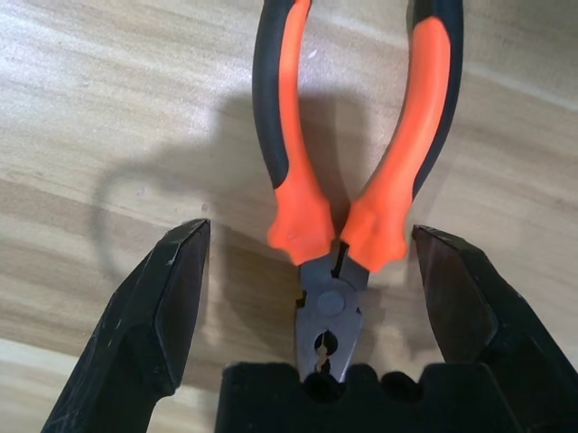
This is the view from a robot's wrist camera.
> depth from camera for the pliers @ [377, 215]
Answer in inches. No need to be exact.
4 inches from the camera.
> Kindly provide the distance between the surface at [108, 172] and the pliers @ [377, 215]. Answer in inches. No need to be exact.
Around 3 inches.
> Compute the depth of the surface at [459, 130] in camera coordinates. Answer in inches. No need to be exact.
The camera is 5 inches from the surface at [459, 130].
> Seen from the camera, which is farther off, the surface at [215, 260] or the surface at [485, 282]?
The surface at [215, 260] is farther.
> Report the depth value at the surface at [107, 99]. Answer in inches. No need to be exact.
Depth: 5 inches.
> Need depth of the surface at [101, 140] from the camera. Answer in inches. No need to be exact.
It's about 5 inches away.
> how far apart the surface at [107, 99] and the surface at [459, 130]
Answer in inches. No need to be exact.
5 inches
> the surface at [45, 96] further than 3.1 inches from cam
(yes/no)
yes
